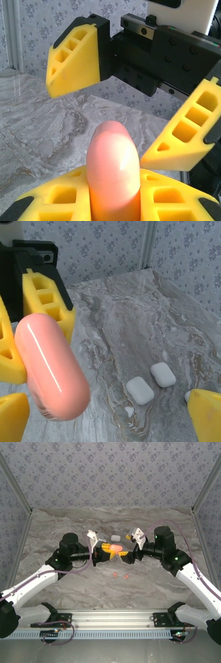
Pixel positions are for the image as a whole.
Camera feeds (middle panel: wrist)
The depth gap between the case at 50,366 and the farther spot at 65,259 is 24.4 inches.
The depth gap between the spot at 1,417 and the farther spot at 31,410 is 11.5 inches.
The depth gap between the spot at 14,374 and the farther spot at 186,389 is 12.7 inches.
The depth gap between the spot at 207,389 and the farther brushed metal post at 147,244 is 15.3 inches.
From the brushed metal post at 147,244 to the case at 50,366 it is 33.5 inches.
The distance between the camera and the spot at 18,257 comes out to 4.6 inches.
